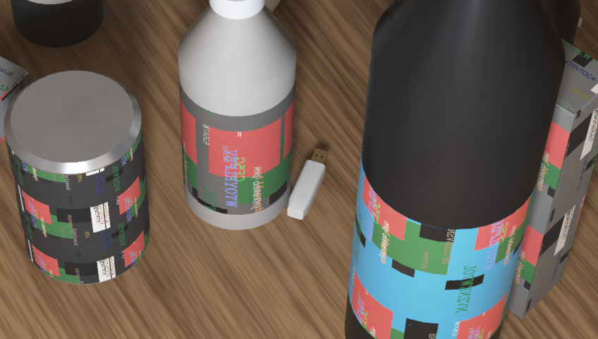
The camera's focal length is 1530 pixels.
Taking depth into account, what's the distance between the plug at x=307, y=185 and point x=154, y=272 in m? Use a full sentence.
The segment joining the plug at x=307, y=185 and point x=154, y=272 has a length of 0.107 m.
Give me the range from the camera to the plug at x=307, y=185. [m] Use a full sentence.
From the lens, the plug at x=307, y=185 is about 0.923 m away.
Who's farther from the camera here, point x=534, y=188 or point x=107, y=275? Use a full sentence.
Of point x=534, y=188 and point x=107, y=275, the one farther from the camera is point x=107, y=275.
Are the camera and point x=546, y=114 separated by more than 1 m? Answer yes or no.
no
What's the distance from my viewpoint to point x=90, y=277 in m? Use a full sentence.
Along the camera's viewing axis, point x=90, y=277 is 0.877 m out.
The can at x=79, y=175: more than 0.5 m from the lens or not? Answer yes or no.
yes
